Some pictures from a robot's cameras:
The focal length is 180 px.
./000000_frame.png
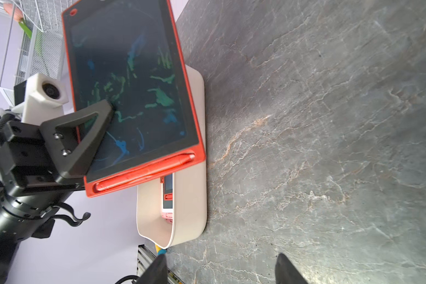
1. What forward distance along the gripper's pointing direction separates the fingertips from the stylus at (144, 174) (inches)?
3.4 in
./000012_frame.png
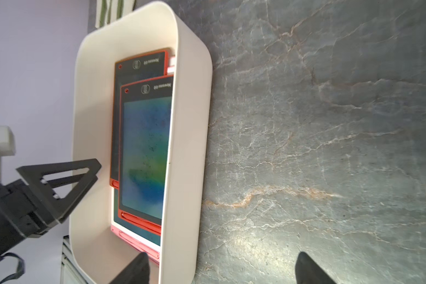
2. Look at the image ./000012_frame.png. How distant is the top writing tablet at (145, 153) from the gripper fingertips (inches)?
9.6 in
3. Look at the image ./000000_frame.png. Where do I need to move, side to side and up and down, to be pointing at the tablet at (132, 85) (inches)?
3.4 in to the left, 2.7 in up
